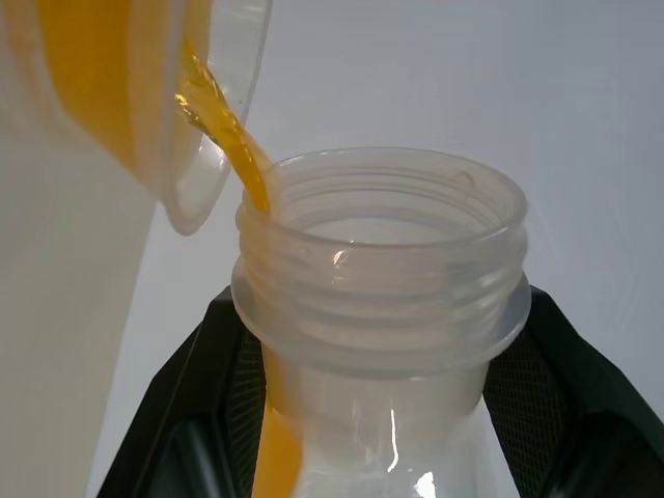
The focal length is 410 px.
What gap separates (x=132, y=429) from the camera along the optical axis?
0.201ft

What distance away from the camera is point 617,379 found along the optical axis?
0.064 metres

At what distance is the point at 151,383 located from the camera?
2.59 inches

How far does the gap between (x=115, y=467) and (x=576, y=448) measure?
68mm

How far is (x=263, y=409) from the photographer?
8.0 centimetres

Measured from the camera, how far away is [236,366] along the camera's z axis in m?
0.064

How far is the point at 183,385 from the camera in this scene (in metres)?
0.063

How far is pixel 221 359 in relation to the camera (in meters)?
0.064

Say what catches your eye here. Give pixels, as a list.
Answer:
- tilted flask (384, 312)

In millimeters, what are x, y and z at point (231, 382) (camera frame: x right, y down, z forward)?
(-14, 20, 63)

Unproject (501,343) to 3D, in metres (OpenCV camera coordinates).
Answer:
(0.030, 0.016, 0.069)

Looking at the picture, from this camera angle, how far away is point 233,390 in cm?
6.4

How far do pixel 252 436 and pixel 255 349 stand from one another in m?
0.019
